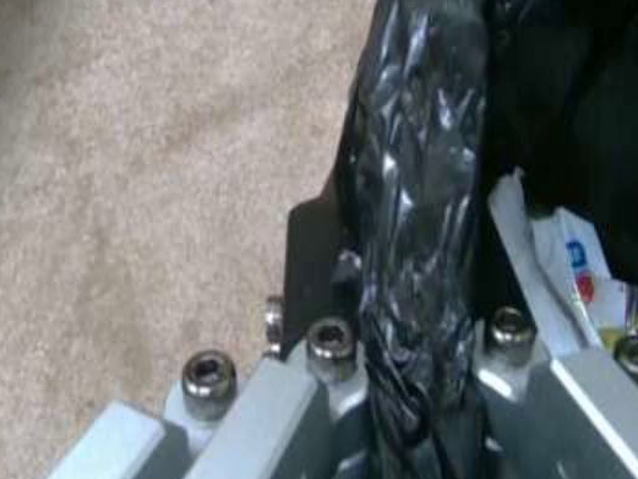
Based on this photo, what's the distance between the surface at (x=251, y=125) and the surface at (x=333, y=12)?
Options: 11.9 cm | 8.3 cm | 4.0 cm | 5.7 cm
11.9 cm
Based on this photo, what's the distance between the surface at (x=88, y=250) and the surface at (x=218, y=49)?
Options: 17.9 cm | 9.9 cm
17.9 cm
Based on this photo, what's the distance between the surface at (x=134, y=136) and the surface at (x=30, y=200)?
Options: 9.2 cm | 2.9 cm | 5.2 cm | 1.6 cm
9.2 cm
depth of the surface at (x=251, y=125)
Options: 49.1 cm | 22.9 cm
49.1 cm
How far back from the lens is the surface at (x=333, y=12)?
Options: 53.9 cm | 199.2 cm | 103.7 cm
53.9 cm
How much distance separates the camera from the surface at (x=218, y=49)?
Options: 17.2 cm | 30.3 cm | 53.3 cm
53.3 cm
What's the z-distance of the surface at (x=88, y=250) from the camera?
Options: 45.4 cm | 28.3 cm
45.4 cm
